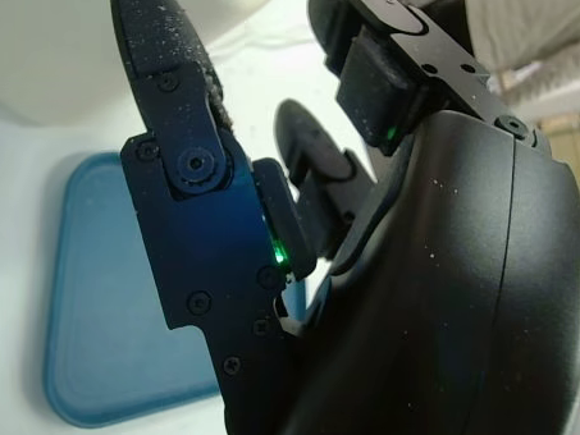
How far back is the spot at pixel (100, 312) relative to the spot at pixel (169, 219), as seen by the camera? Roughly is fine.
17 cm
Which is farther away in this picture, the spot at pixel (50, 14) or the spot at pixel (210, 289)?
the spot at pixel (50, 14)
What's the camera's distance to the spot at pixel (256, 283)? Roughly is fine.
7 cm
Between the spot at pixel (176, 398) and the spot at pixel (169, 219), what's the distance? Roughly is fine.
24 cm
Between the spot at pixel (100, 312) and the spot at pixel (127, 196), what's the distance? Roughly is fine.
8 cm
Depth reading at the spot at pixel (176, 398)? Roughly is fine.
27 cm
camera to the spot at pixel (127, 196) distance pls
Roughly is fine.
27 cm
